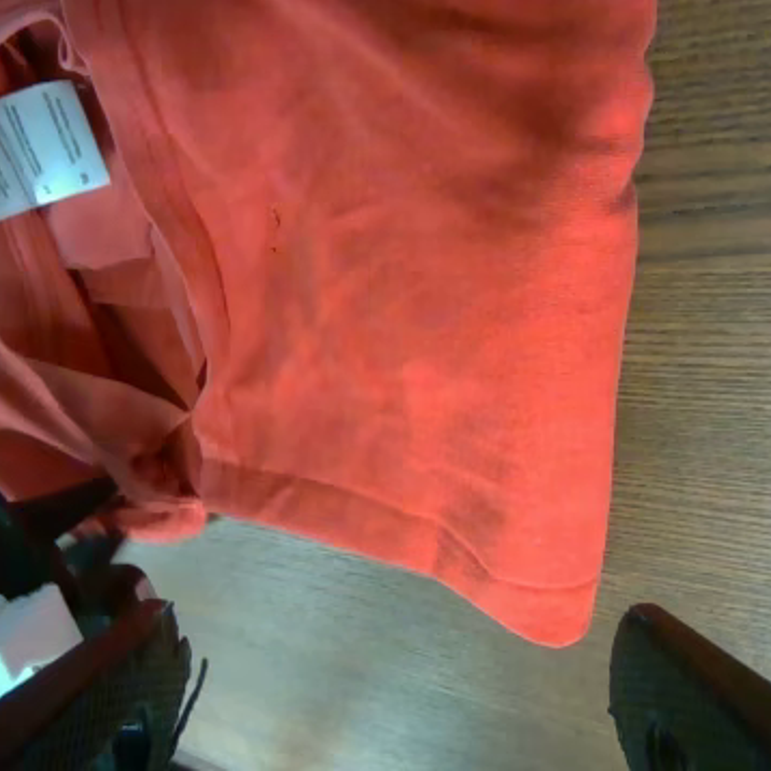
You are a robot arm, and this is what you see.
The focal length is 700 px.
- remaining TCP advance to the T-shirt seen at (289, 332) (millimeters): 129
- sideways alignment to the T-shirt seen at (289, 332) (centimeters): left by 3.3
